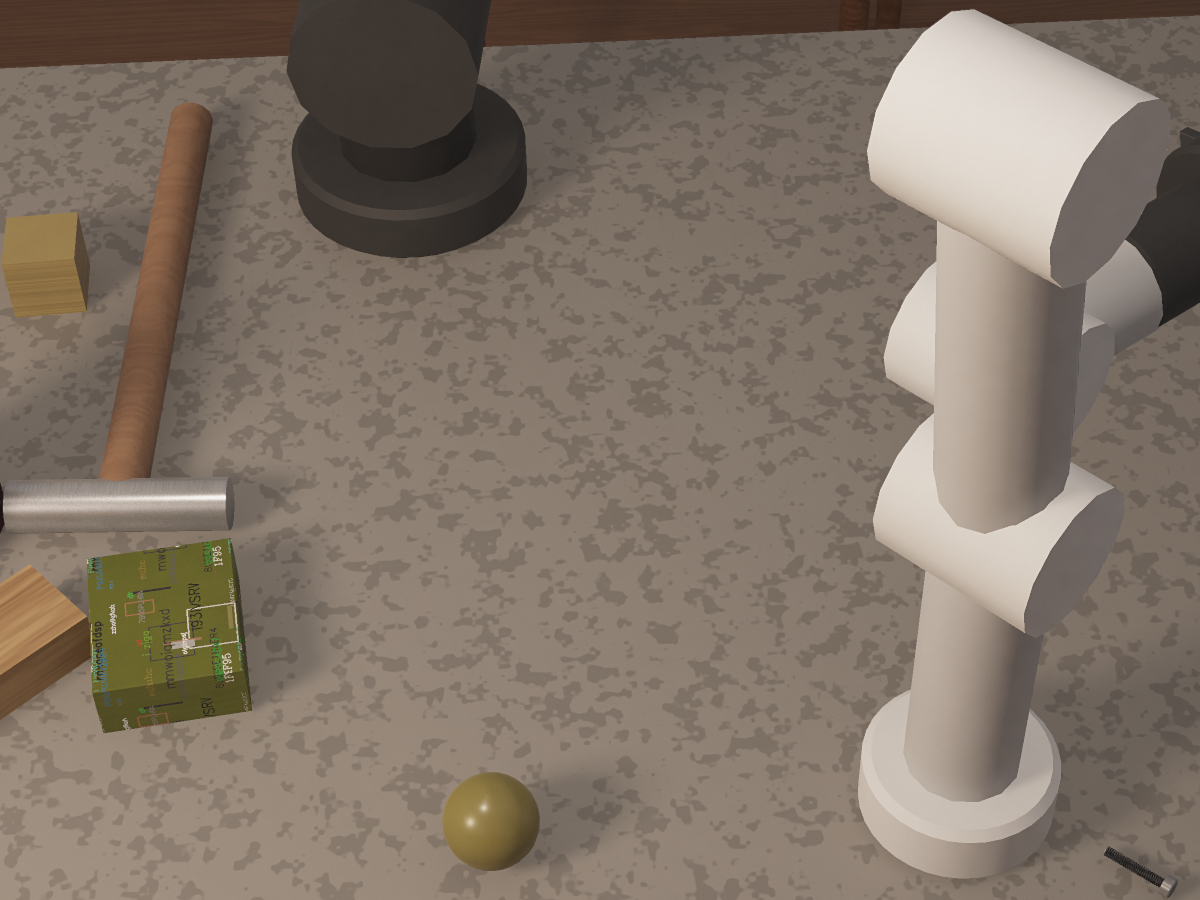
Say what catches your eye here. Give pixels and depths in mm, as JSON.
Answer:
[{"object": "bolt", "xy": [1143, 872], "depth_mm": 1029}, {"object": "ball", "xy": [491, 821], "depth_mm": 1014}]

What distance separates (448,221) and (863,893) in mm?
466

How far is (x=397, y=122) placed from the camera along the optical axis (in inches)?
49.81

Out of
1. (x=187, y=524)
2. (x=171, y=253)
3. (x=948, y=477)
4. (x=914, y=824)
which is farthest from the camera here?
(x=171, y=253)

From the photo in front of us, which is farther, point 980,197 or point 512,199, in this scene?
point 512,199

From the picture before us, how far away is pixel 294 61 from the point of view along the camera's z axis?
1.24m

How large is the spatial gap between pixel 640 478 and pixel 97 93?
1.508 ft

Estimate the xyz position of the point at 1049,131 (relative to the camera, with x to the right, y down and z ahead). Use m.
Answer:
(0.139, -0.099, 0.732)

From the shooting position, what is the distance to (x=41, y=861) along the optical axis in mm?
1051

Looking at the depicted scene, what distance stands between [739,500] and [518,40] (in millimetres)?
1585

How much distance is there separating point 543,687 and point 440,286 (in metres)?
0.29

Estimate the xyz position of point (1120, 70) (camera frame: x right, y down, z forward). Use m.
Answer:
(0.315, -0.229, 1.431)

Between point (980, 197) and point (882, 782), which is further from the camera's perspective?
point (882, 782)

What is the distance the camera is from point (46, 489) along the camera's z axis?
3.842ft

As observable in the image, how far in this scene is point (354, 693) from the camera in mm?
1113

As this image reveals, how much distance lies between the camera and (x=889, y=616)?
3.737ft

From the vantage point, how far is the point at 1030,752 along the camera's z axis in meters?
1.04

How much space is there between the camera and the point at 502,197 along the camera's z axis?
1324 millimetres
